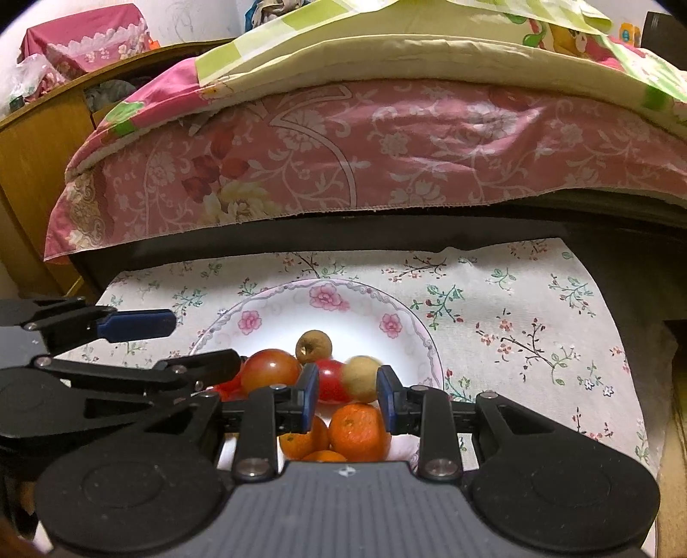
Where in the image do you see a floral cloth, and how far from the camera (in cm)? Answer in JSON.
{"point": [515, 326], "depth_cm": 22.0}
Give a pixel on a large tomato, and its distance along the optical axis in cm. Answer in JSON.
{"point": [271, 371], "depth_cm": 18.5}
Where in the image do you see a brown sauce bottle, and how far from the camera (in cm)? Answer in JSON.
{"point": null, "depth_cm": null}
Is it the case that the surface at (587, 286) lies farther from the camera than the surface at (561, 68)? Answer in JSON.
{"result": true}
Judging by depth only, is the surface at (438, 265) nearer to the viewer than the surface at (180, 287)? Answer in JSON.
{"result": true}
